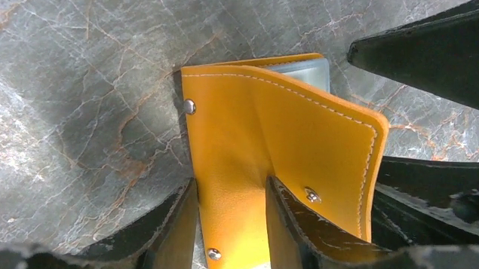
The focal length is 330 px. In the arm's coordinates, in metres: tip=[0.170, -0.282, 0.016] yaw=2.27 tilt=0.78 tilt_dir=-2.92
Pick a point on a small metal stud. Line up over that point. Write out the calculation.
Small metal stud: pixel (214, 255)
Going straight down, the gripper lands at: (230, 184)
Error right in the image ≈ -0.007 m
Error up in the image ≈ -0.036 m
Image right, in the arm's axes = (cos(yaw), sin(yaw)) = (cos(2.27), sin(2.27)) = (-0.644, 0.765)
Image up, in the arm's axes = (-sin(yaw), cos(yaw)) = (-0.765, -0.644)
Move = error right × image right + error up × image up = -0.007 × (-0.644, 0.765) + (-0.036) × (-0.765, -0.644) = (0.032, 0.018) m
Goal = tip + move = (0.170, -0.282) + (0.032, 0.018) = (0.202, -0.264) m
Distance to move = √(0.032² + 0.018²) = 0.037 m
Lined up before the move (within 0.02 m)? 0.037 ≥ 0.02, so no
